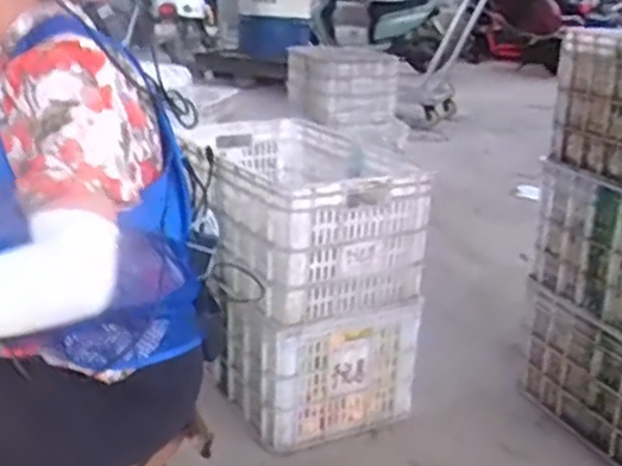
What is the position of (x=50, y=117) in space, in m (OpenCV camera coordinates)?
(-0.303, -0.135, 0.909)

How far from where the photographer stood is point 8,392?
100.9 centimetres

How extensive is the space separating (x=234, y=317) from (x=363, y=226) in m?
0.362

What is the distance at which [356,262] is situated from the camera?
1.474 m

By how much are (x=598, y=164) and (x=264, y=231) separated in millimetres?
703

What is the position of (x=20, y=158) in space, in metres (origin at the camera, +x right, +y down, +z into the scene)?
(-0.342, -0.088, 0.922)

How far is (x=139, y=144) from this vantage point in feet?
3.389

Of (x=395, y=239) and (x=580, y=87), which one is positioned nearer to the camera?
(x=395, y=239)

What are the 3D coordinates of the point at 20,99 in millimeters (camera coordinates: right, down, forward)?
(-339, -156, 915)

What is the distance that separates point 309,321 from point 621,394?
63.3 cm

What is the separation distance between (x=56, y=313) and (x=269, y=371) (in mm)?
732

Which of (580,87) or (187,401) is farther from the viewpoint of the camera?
(580,87)

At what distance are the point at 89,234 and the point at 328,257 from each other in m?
0.648

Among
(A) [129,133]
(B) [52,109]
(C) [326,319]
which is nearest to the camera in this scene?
(B) [52,109]

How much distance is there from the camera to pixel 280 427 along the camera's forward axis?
1.587 metres

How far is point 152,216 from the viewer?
40.89 inches

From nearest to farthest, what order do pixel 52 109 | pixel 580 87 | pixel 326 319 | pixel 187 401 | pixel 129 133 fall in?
pixel 52 109, pixel 129 133, pixel 187 401, pixel 326 319, pixel 580 87

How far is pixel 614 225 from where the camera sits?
1.484m

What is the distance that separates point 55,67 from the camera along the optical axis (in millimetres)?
925

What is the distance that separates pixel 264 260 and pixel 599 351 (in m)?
0.696

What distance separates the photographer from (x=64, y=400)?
1.053m

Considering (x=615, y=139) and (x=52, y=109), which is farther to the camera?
(x=615, y=139)

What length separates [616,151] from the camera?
1517 mm
